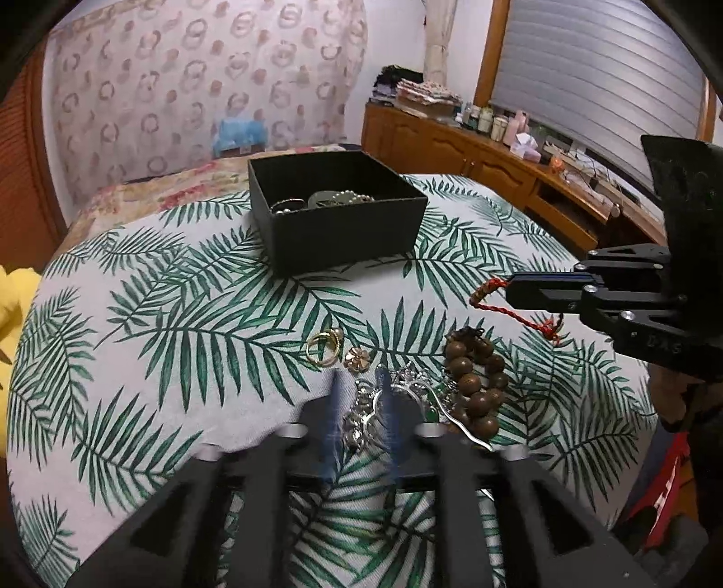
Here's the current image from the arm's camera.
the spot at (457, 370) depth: 154 millimetres.
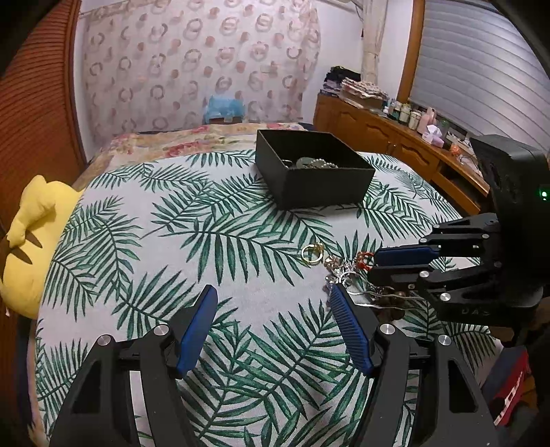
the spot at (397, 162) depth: 442 millimetres.
